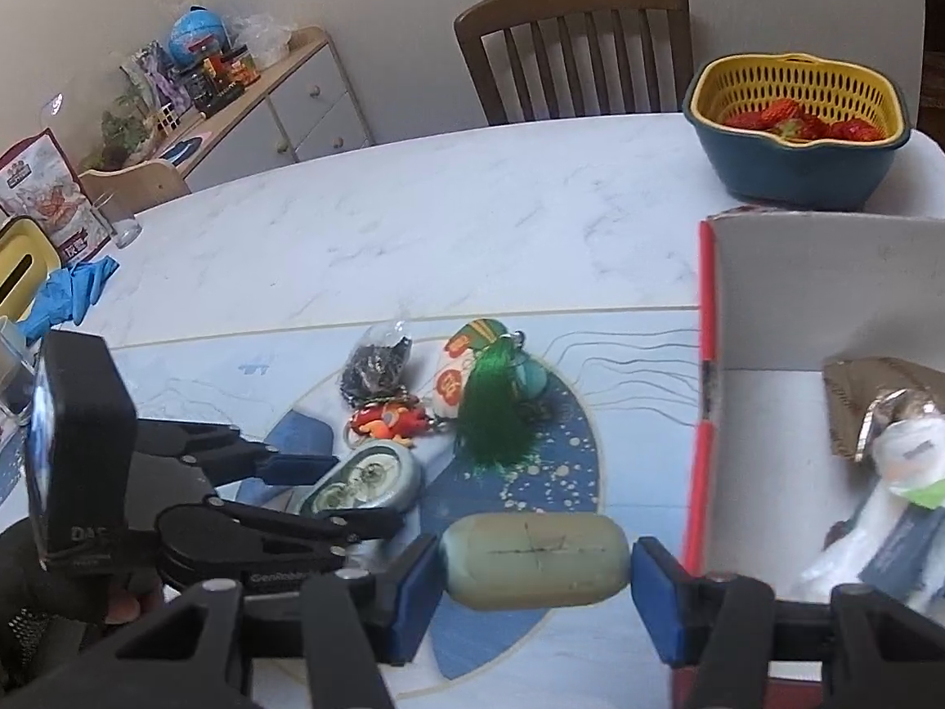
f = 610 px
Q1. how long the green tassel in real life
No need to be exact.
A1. About 7 centimetres

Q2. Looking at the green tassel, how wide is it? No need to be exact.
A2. About 4 centimetres

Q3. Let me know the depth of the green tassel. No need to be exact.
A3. About 34 centimetres

